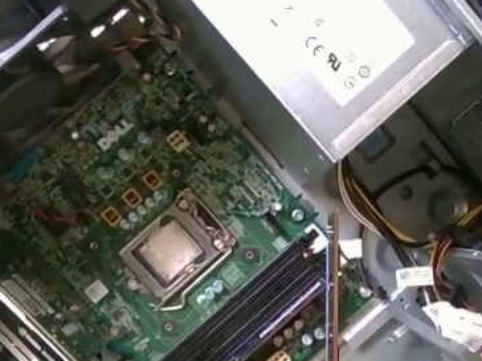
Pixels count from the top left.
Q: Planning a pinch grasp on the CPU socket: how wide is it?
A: about 0.068 m
